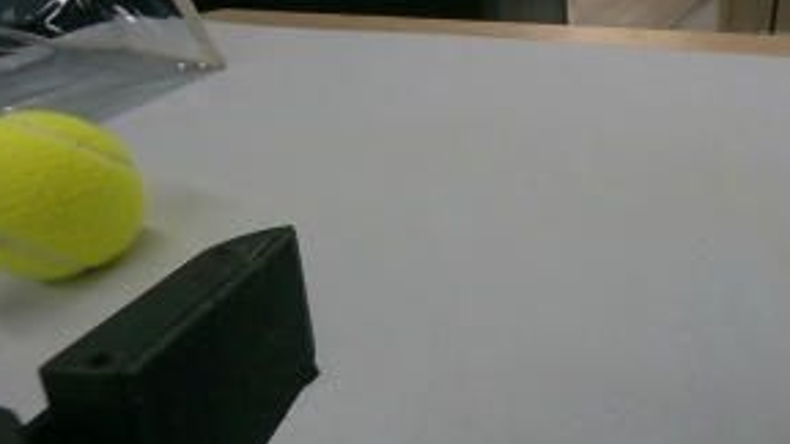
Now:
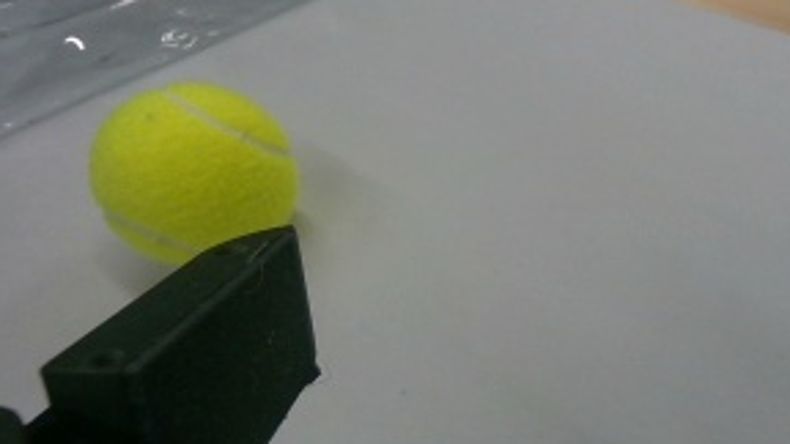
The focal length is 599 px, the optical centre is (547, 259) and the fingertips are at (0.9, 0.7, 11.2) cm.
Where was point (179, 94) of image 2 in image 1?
[13, 115]
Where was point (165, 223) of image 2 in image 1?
[3, 221]
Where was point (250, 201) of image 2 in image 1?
[89, 198]
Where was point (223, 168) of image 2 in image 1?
[58, 168]
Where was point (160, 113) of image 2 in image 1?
out of view
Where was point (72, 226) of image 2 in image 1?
out of view
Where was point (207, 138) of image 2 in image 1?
[39, 144]
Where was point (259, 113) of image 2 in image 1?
[97, 130]
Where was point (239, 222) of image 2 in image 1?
[80, 218]
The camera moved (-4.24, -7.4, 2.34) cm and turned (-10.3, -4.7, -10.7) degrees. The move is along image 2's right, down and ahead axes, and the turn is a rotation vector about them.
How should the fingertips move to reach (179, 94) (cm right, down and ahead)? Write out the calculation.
Same point in image 1: (13, 115)
Lens distortion: small
Corrected for the turn = (13, 115) rotated by (10.3, 4.7, 10.7) degrees = (105, -87)
Disparity in y = -87 - 94 = -181 px
Pixels from centre = -87 - 259 = -346 px
Depth = (focal length * move down - pixels from centre * move ahead) / disparity = (599 * (-7.4) - (-346) * 2.34) / (-181) = (-4432.6 - (-809.64)) / (-181) = -3622.96 / (-181) = 20.0 cm
Right of the camera = (x - centre x) * depth / focal length = (179 - 547) * 20.0 / 599 = -12.3 cm
Down from the camera = (y - centre y) * depth / focal length = (94 - 259) * 20.0 / 599 = -5.5 cm
From the fingertips = (right, down, depth) - fingertips = (-12.3, -5.5, 20.0) - (0.9, 0.7, 11.2) = (-13.2, -6.2, 8.8) cm
Between the fingers? no
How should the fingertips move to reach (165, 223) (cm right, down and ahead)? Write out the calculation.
Same point in image 1: (3, 221)
Lens distortion: small
Corrected for the turn = (3, 221) rotated by (10.3, 4.7, 10.7) degrees = (92, 23)
Disparity in y = 23 - 223 = -200 px
Pixels from centre = 23 - 259 = -236 px
Depth = (focal length * move down - pixels from centre * move ahead) / disparity = (599 * (-7.4) - (-236) * 2.34) / (-200) = (-4432.6 - (-552.24)) / (-200) = -3880.36 / (-200) = 19.4 cm
Right of the camera = (x - centre x) * depth / focal length = (165 - 547) * 19.4 / 599 = -12.4 cm
Down from the camera = (y - centre y) * depth / focal length = (223 - 259) * 19.4 / 599 = -1.2 cm
From the fingertips = (right, down, depth) - fingertips = (-12.4, -1.2, 19.4) - (0.9, 0.7, 11.2) = (-13.3, -1.9, 8.2) cm
Between the fingers? no
